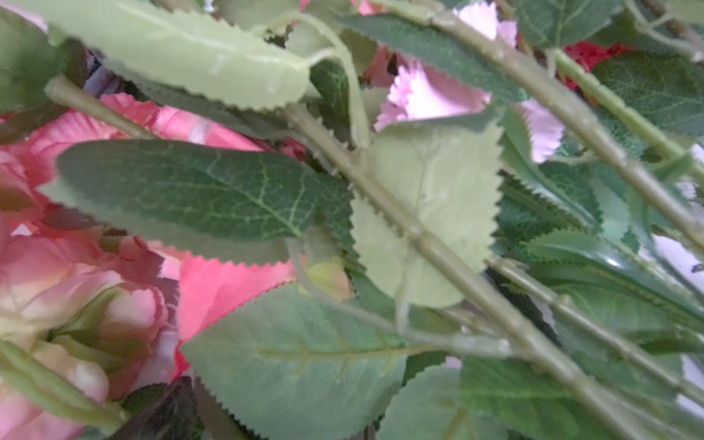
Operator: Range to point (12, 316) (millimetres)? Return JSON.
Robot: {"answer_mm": 96}
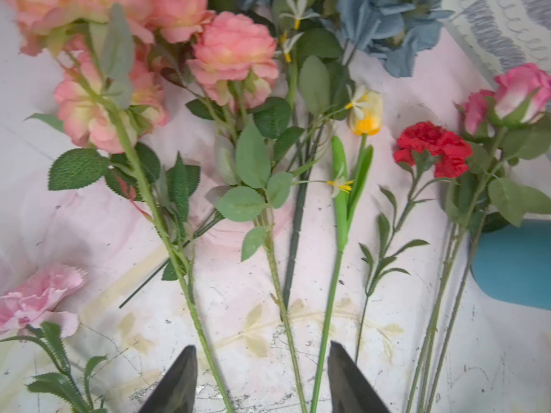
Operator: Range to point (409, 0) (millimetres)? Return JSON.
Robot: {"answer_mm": 262}
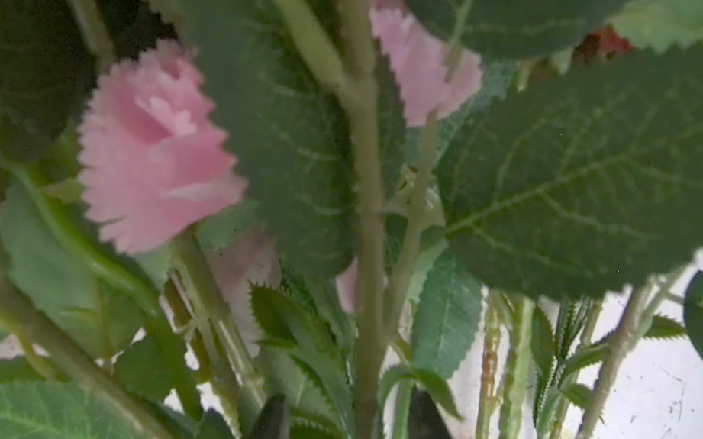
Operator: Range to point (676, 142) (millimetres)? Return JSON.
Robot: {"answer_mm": 66}
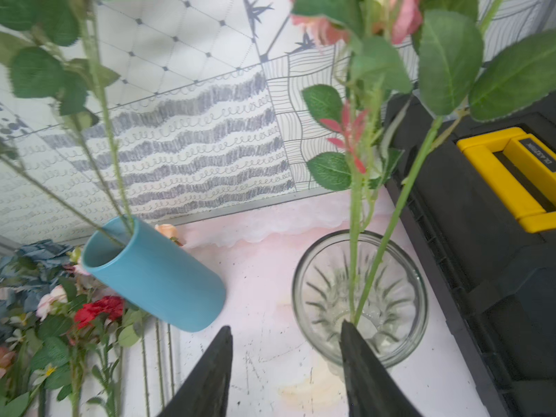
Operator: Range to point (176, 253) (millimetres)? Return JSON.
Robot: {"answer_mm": 326}
